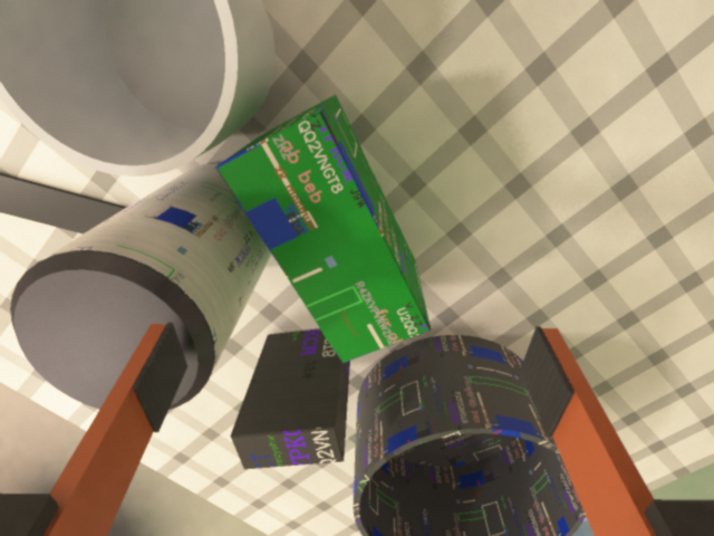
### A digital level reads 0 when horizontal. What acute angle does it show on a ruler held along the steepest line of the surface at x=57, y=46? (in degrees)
approx. 88 deg

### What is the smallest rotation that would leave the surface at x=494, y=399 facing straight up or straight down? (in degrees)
approx. 90 deg

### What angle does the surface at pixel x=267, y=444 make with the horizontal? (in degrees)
approx. 0 deg

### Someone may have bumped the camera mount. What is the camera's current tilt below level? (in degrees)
approx. 63 deg

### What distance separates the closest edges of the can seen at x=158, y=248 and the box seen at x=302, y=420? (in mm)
approx. 52 mm

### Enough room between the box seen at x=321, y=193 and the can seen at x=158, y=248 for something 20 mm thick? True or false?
false

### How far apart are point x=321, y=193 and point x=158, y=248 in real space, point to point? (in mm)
approx. 60 mm

